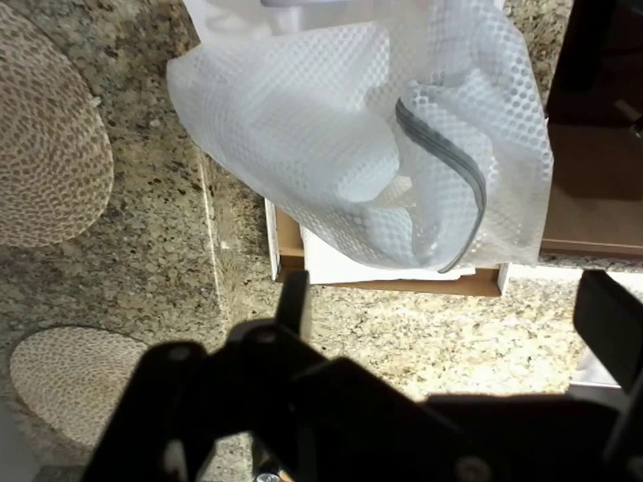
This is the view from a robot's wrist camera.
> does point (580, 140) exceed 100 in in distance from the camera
no
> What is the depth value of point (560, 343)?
about 38.3 in
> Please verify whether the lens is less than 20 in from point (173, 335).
no
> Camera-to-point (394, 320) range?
about 39.0 in
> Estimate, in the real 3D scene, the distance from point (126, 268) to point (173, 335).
about 6.0 in
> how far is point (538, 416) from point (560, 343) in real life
about 39.6 in
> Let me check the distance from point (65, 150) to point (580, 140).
about 47.4 in
